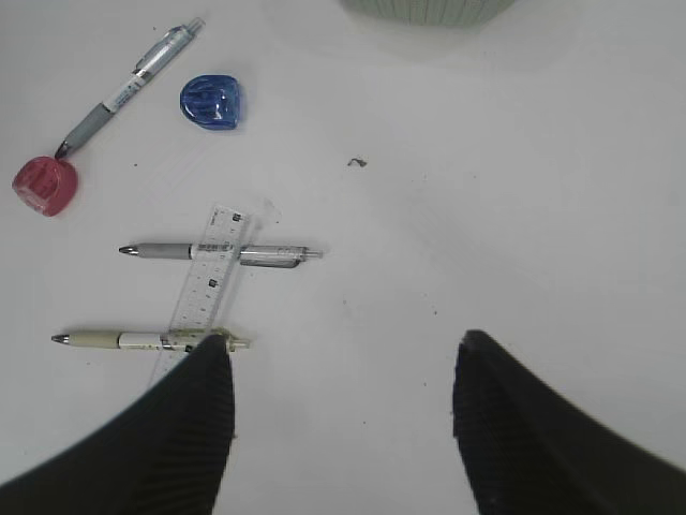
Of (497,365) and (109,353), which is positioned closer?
(497,365)

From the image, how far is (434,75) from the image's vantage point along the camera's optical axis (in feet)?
1.230

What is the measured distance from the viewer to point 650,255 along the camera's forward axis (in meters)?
0.356

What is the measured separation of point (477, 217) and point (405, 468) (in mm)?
183

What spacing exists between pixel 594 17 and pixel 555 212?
136mm

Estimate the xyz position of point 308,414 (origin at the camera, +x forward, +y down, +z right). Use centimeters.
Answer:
(38.1, 12.8, -2.7)

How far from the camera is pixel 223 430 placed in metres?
0.110

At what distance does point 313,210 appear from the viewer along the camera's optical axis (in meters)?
0.383

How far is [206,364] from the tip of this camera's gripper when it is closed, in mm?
32

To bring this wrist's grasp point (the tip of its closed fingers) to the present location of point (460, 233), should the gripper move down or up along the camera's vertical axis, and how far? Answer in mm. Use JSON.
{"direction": "up", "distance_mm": 28}

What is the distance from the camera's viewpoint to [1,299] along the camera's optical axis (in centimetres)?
41.1

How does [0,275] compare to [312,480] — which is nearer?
[312,480]

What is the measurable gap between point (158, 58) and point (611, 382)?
39.3 centimetres

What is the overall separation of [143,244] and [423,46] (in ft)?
0.819

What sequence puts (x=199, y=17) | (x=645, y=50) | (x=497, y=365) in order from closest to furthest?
(x=497, y=365) → (x=645, y=50) → (x=199, y=17)

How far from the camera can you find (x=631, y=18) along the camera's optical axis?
1.181ft

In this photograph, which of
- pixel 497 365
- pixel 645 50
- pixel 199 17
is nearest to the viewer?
pixel 497 365

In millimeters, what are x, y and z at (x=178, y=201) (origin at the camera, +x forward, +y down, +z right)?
(395, -27, -125)

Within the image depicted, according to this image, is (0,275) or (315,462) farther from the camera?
(0,275)

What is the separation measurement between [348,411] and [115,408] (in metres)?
0.177

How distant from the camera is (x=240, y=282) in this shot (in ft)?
1.276

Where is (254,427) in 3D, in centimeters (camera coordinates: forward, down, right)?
(38.5, 13.9, -6.6)

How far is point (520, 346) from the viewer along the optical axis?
36.5cm

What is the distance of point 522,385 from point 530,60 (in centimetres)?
32.8

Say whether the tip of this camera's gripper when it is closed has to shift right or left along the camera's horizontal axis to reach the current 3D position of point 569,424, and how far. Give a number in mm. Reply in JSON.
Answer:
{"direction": "right", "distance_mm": 35}

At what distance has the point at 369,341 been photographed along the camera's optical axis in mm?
377

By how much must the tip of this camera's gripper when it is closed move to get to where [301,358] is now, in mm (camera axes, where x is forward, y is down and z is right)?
(261, 63, -30)
